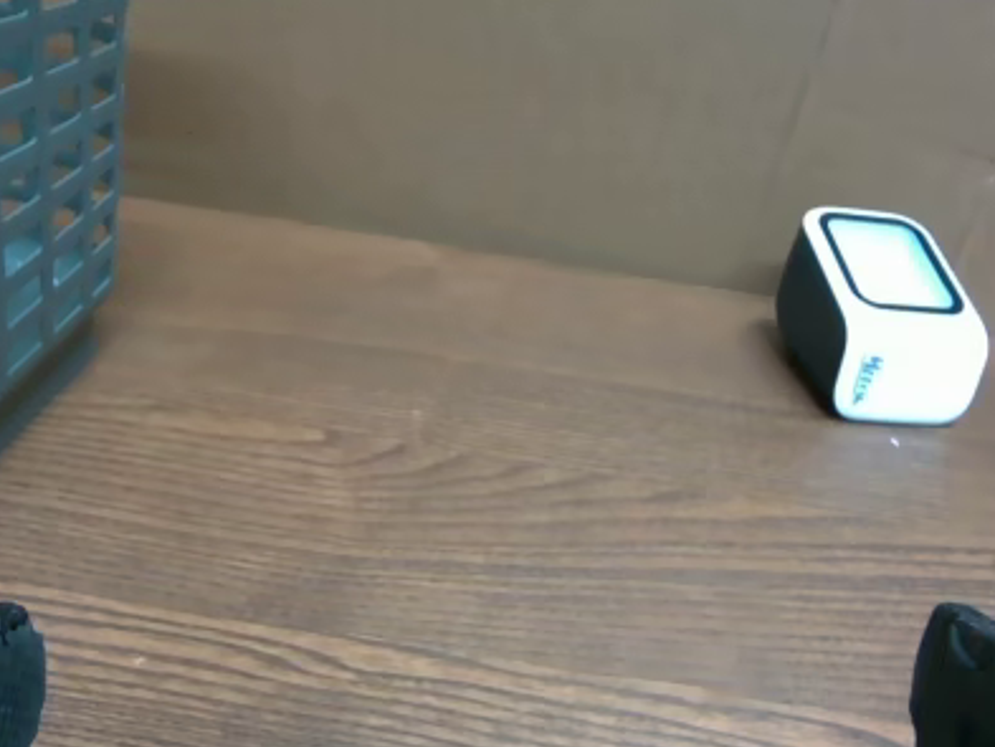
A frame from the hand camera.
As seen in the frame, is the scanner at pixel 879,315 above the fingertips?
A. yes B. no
A.

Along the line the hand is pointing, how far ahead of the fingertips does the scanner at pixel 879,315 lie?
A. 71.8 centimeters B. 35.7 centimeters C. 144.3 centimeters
B.

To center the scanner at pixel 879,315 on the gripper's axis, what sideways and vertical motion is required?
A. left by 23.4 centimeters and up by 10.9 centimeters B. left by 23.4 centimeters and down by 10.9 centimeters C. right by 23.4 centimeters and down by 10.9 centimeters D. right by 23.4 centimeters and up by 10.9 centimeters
C.

